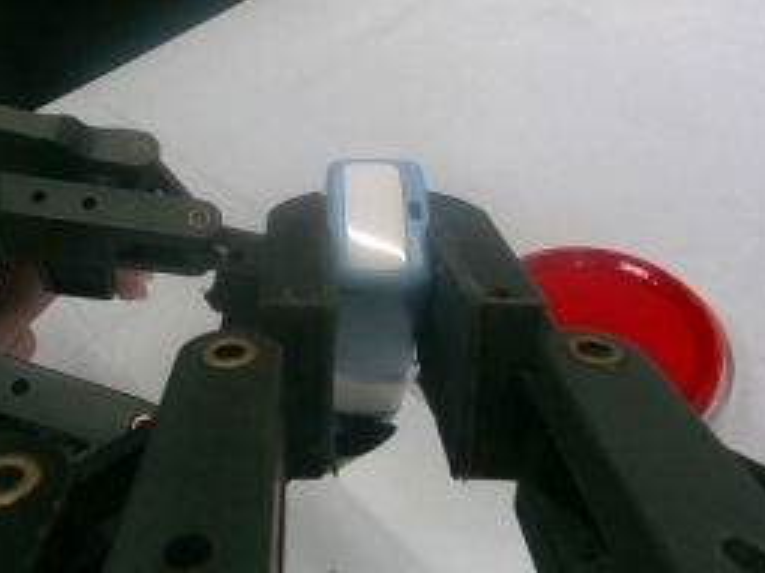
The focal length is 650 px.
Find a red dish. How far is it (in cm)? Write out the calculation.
Pixel: (607, 292)
Endpoints: (539, 252), (729, 372)
Span in pixels = √((729 − 539)² + (372 − 252)²) = 225 px
Real span ≈ 6.7 cm
Distance from the camera = focal length × real span / span in pixels = 650 × 6.7 / 225 = 19.4 cm
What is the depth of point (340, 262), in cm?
8.8
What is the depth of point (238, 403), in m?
0.06
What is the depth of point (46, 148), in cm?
14.0
